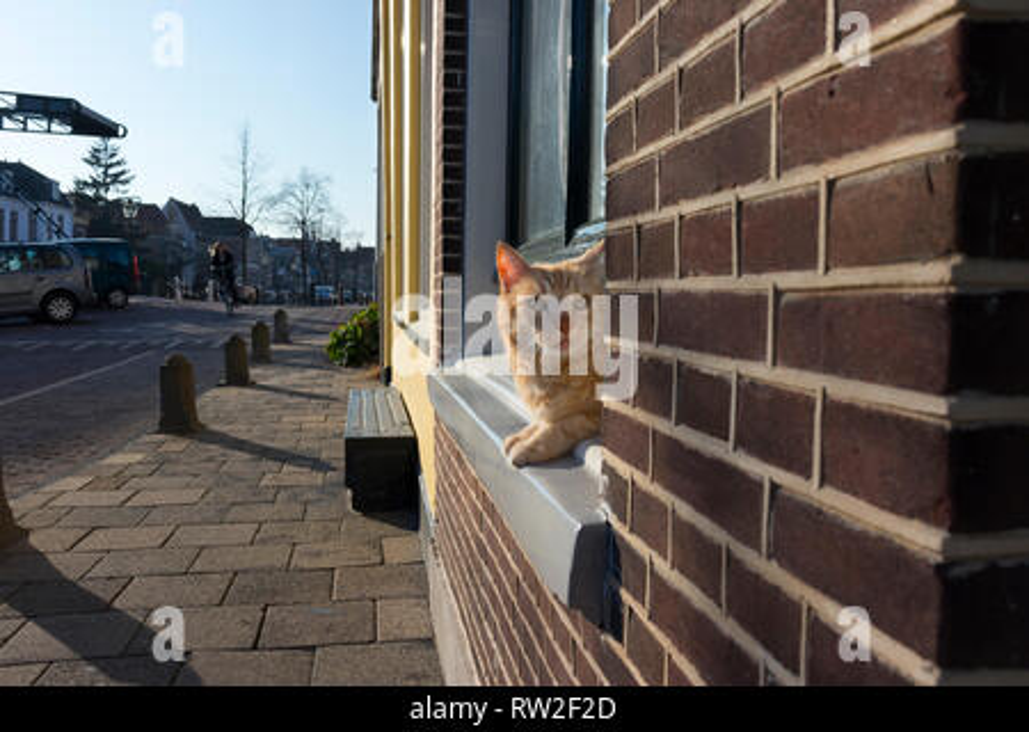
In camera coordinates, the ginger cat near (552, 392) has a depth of 4.2ft.
